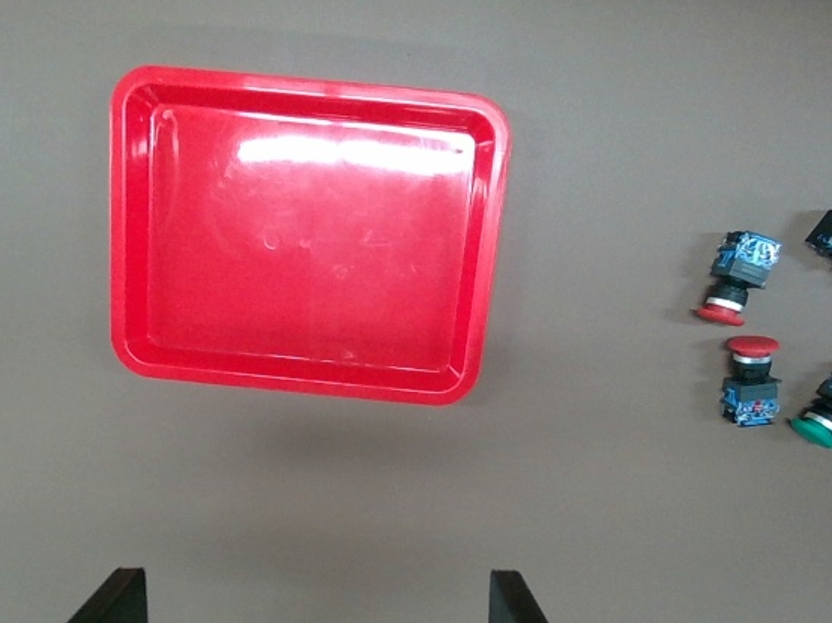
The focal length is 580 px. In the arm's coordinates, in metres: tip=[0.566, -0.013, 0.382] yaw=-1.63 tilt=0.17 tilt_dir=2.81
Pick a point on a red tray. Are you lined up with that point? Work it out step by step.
Red tray: pixel (307, 224)
Where the gripper would land: (363, 325)
Error right in the image: about -0.050 m
Error up in the image: about 0.092 m
Image right, in the arm's axes = (cos(yaw), sin(yaw)) = (cos(-1.63), sin(-1.63)) = (-0.059, -0.998)
Image up, in the arm's axes = (-sin(yaw), cos(yaw)) = (0.998, -0.059)
Move = error right * image right + error up * image up = -0.050 * (-0.059, -0.998) + 0.092 * (0.998, -0.059) = (0.095, 0.044) m
Goal = tip + move = (0.566, -0.013) + (0.095, 0.044) = (0.661, 0.031) m
Length of the move = sqrt(0.095^2 + 0.044^2) = 0.105 m
Lined up (within 0.02 m)? 0.105 >= 0.02, so no
